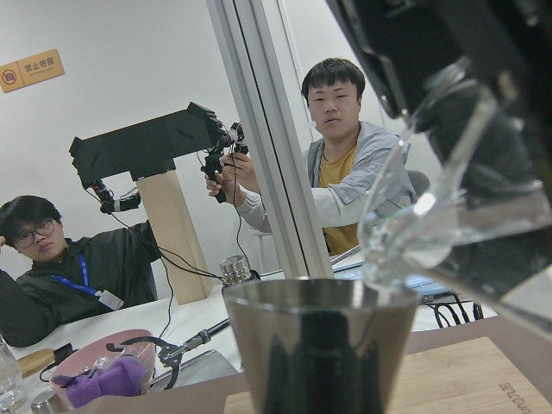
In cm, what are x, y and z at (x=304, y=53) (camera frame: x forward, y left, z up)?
(227.4, -15.5, 88.6)

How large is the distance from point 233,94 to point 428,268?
0.35 metres

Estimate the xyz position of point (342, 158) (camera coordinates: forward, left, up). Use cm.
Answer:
(131.0, -21.6, 16.7)

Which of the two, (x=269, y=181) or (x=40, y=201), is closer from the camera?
(x=269, y=181)

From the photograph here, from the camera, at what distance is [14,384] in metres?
0.70

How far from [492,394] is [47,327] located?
131.7 centimetres

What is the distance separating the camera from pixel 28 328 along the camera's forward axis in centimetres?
123.6

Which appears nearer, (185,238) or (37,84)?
(185,238)

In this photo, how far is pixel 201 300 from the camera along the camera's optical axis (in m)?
1.19

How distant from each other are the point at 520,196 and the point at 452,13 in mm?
73

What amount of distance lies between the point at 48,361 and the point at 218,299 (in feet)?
1.53

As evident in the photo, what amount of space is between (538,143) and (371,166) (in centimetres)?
110.1

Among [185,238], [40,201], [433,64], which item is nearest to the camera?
[433,64]

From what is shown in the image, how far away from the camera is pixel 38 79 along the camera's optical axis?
2334 mm

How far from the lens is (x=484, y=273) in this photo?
177 mm

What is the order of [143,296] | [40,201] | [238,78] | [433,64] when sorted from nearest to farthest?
1. [433,64]
2. [238,78]
3. [40,201]
4. [143,296]

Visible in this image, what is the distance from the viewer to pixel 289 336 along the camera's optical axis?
0.585 ft

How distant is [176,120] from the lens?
1.10m

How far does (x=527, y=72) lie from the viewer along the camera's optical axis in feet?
0.43

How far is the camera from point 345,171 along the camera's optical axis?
1.32 metres

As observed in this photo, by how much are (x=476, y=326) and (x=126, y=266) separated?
122.2 centimetres

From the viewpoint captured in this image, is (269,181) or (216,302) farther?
(216,302)

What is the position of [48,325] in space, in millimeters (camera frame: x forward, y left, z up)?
(1289, 734, -375)
